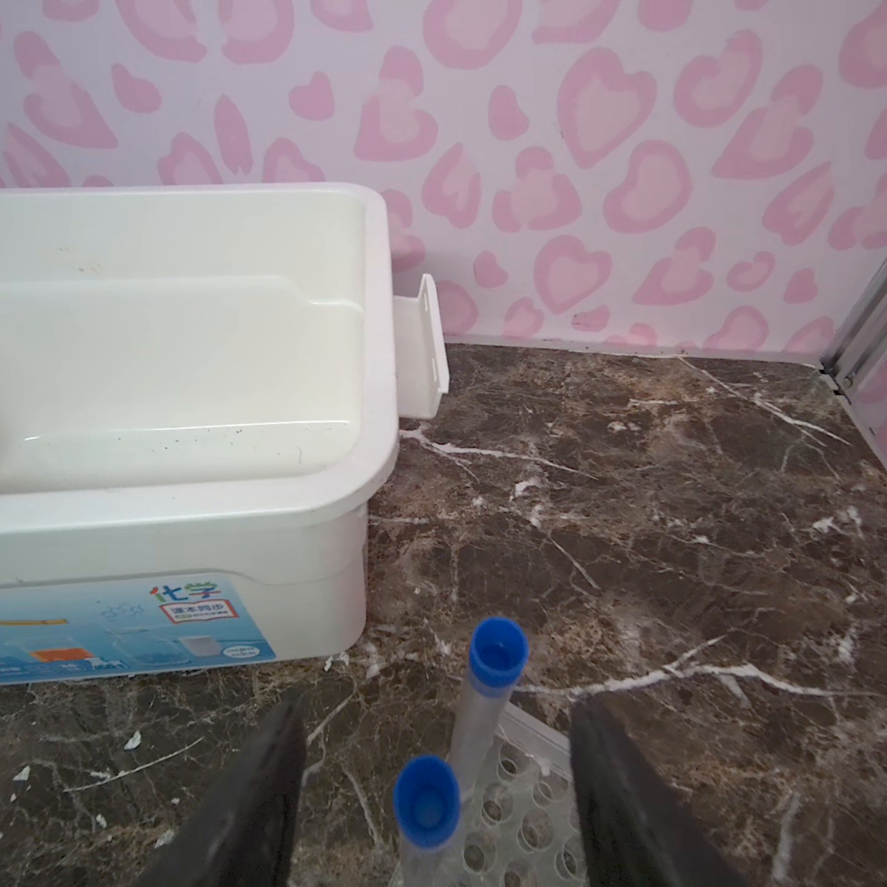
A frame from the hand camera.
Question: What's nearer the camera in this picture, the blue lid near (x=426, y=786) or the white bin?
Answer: The blue lid

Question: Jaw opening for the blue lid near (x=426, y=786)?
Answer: 15 millimetres

